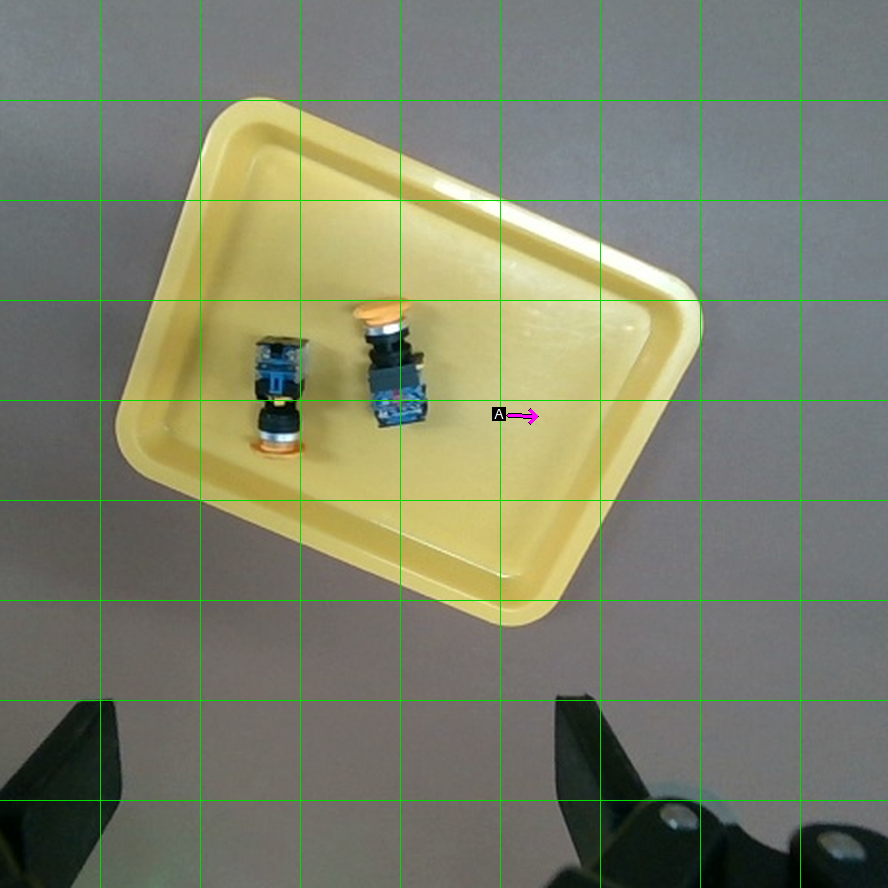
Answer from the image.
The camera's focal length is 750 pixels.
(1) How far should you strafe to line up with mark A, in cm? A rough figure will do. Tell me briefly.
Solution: Estimate: 12 cm right.
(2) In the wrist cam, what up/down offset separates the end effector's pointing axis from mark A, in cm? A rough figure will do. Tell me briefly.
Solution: Go 3 cm up.
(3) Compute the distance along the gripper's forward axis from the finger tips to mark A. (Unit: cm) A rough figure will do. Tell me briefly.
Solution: Approx. 35 cm.
